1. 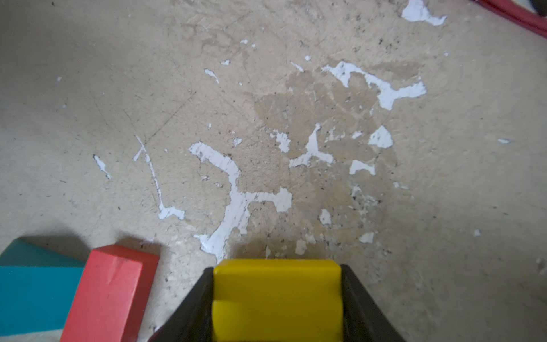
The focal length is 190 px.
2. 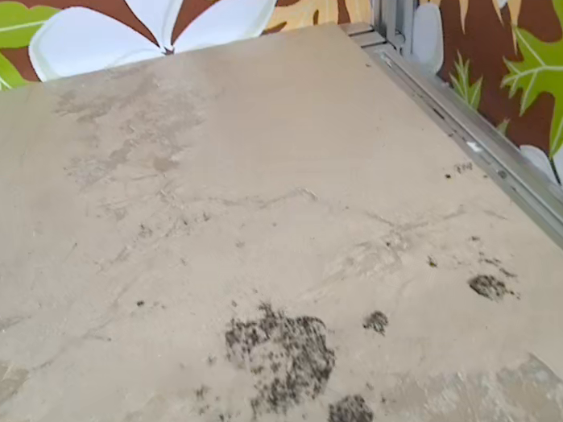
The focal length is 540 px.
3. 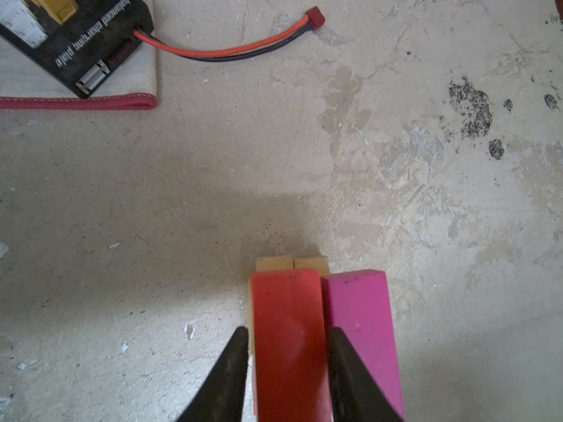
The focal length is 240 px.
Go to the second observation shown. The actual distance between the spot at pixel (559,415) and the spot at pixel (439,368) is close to 4.9 centimetres.
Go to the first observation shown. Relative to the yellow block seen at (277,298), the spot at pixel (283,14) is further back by 5.9 centimetres.
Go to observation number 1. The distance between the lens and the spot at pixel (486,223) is 11.5 centimetres.
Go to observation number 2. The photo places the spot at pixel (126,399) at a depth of 23.3 centimetres.
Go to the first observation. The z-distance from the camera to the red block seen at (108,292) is 9.6 centimetres.
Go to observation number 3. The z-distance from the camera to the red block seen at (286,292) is 9.2 centimetres.
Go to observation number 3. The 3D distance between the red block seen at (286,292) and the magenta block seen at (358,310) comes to 3.5 centimetres.
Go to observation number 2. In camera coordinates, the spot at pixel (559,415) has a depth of 20.4 centimetres.
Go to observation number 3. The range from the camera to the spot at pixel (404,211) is 19.5 centimetres.
